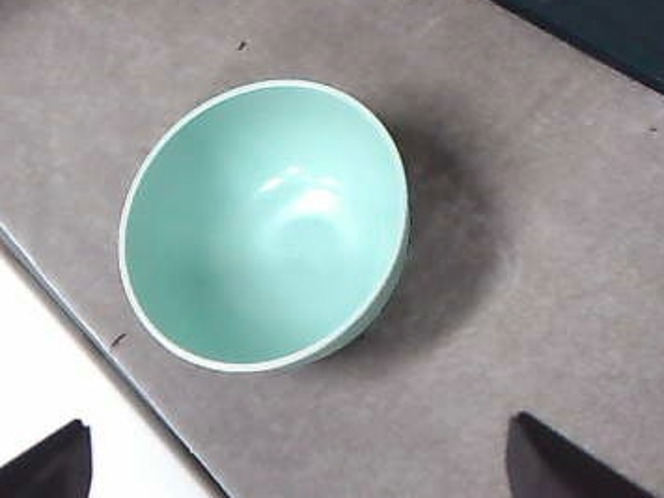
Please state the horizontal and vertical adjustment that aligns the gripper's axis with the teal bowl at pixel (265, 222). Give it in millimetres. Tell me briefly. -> You'd move 15 millimetres to the left and 58 millimetres down.
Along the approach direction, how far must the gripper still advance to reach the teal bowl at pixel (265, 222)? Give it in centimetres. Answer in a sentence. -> For the fingertips to be even with the teal bowl at pixel (265, 222), the arm must advance 25.4 centimetres.
